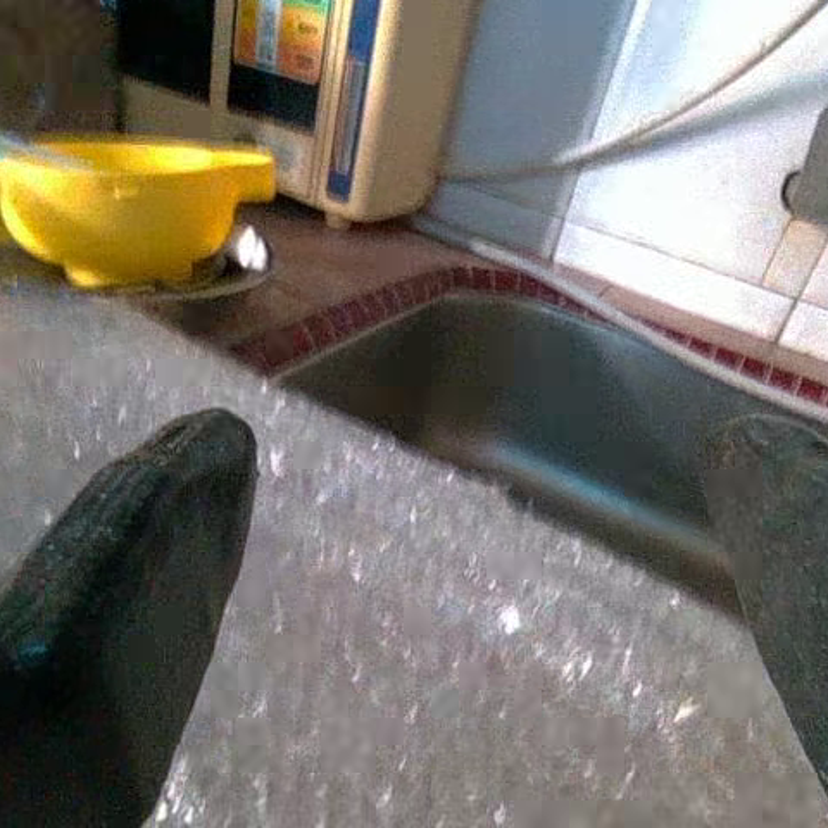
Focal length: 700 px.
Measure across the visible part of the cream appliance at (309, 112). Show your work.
Actual size ≈ 23.8 cm
Endpoints: (125, 112), (449, 112)
Size in the image = 449 - 125 = 324 px
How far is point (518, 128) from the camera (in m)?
0.561
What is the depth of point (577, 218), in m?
0.565
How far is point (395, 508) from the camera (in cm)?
18.1
